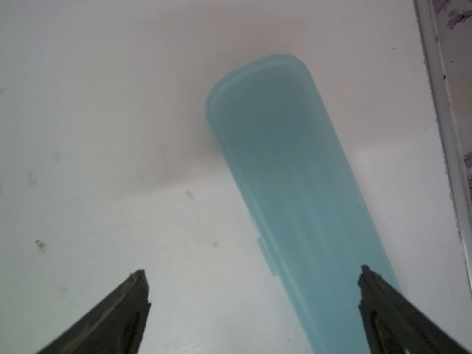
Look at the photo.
does the gripper's pointing line pass within 3.9cm of the blue pencil case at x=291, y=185 Answer: yes
Determine if the end effector, advanced 10cm along its pointing direction, would still be short of the blue pencil case. Answer: no
